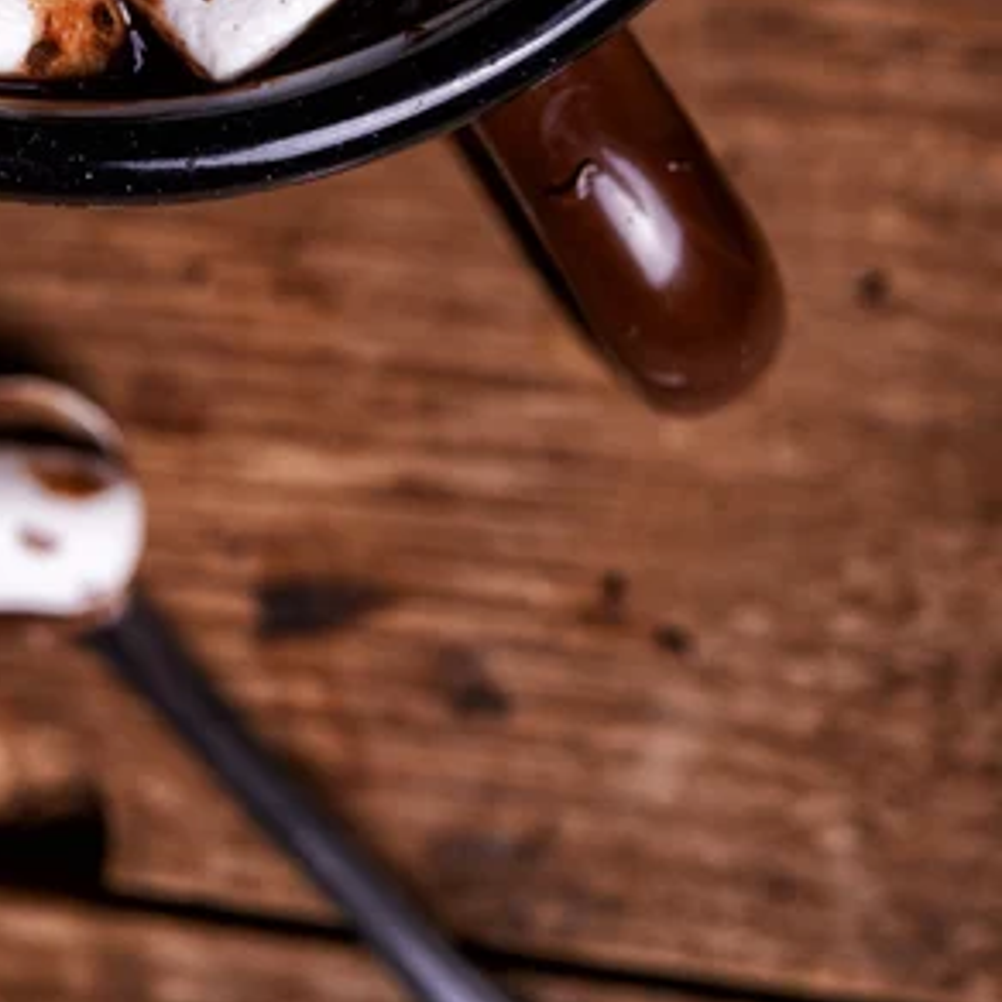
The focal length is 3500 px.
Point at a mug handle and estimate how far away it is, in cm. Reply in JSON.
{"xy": [636, 228], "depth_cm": 18.4}
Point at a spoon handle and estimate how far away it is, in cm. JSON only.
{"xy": [334, 859], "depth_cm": 22.5}
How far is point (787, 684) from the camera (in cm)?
22.8
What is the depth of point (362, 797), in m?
0.229
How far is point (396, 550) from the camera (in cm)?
22.9
